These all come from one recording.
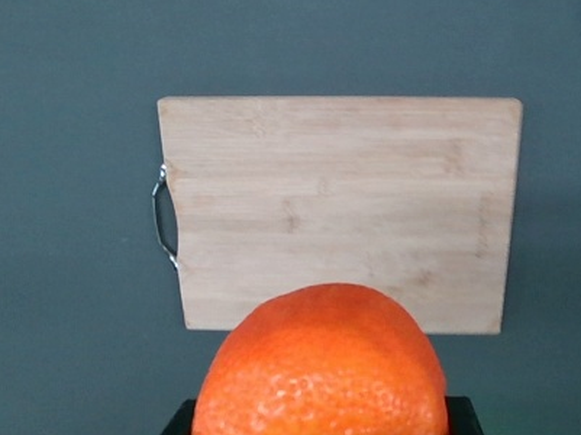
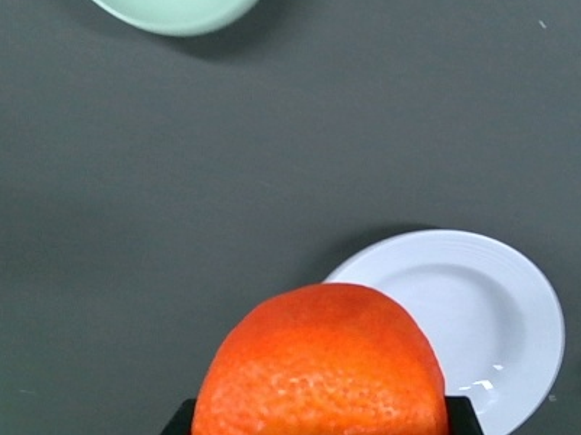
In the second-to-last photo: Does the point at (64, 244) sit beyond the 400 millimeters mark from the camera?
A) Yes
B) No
A) Yes
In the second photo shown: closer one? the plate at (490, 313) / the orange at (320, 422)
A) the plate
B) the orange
B) the orange
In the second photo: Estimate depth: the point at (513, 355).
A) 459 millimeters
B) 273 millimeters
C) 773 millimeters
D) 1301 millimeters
A) 459 millimeters
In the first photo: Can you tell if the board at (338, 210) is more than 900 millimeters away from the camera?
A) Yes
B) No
B) No
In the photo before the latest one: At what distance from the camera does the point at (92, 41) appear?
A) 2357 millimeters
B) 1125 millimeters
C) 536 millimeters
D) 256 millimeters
C) 536 millimeters
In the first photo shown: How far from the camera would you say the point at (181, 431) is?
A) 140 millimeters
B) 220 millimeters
A) 140 millimeters
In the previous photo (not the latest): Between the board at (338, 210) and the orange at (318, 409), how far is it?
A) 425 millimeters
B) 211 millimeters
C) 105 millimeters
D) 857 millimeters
A) 425 millimeters
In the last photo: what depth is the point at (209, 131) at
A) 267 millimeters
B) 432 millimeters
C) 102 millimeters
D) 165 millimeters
B) 432 millimeters
